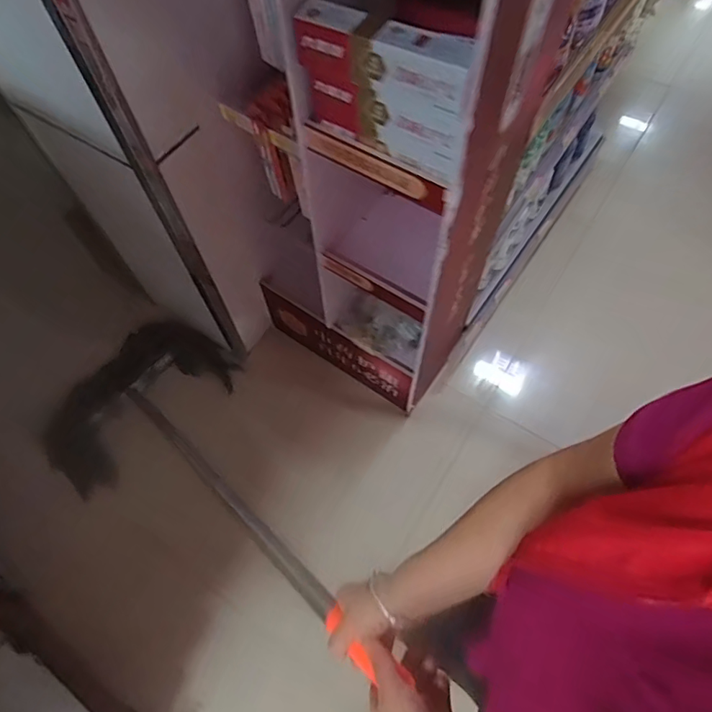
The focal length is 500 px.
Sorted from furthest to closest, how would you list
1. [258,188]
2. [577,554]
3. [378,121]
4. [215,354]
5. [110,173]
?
1. [215,354]
2. [258,188]
3. [110,173]
4. [378,121]
5. [577,554]

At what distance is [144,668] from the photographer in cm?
115.8

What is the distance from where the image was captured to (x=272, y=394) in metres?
1.448

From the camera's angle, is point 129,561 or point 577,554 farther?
point 129,561

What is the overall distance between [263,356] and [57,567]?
75.1 centimetres

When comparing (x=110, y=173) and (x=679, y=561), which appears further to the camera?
(x=110, y=173)

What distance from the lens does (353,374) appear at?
1454 millimetres

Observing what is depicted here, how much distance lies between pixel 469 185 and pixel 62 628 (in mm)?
1327

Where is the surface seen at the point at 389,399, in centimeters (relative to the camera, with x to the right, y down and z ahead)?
(9.2, 12.5, 141.8)

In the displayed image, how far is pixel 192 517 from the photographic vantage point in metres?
1.267

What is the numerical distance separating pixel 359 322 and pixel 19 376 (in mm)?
1248

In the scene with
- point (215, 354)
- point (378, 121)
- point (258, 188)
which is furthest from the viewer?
point (215, 354)

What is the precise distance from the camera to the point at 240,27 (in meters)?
0.811

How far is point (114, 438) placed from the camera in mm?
1397

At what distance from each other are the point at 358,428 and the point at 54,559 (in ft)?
2.826

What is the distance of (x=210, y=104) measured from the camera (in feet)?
2.889

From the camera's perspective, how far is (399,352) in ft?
4.007

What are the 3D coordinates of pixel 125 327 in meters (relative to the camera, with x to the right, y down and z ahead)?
(-0.781, -0.097, 1.643)

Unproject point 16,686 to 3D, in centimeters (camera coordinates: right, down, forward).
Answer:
(-70.3, 68.3, 100.6)

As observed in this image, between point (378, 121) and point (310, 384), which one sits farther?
point (310, 384)

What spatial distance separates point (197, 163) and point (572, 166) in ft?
4.025

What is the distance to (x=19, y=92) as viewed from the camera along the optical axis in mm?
855

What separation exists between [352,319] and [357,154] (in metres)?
0.562
